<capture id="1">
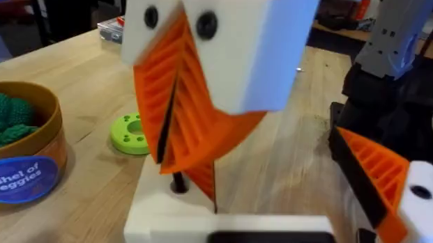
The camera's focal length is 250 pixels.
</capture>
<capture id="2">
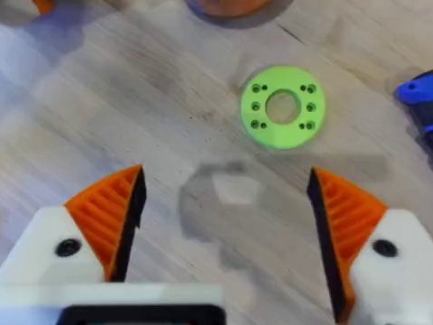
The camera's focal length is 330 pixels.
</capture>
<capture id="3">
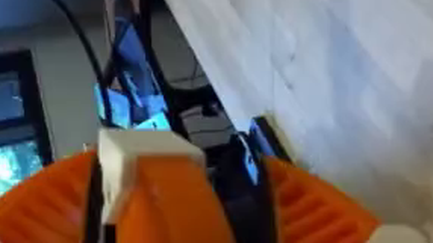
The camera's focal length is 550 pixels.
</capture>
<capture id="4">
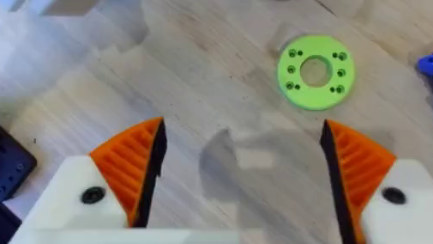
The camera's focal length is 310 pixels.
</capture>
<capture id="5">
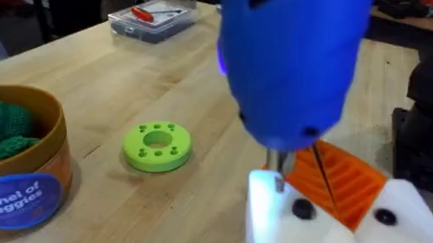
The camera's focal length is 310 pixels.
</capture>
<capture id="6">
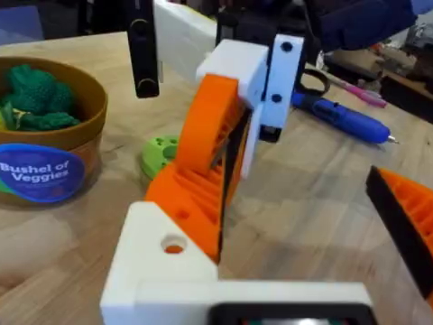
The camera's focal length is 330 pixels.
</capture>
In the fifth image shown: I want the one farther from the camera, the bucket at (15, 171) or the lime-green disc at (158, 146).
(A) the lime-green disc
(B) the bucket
A
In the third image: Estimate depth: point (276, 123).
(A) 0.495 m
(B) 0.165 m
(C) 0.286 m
A
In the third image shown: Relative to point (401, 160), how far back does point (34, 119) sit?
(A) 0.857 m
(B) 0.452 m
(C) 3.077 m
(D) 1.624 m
C
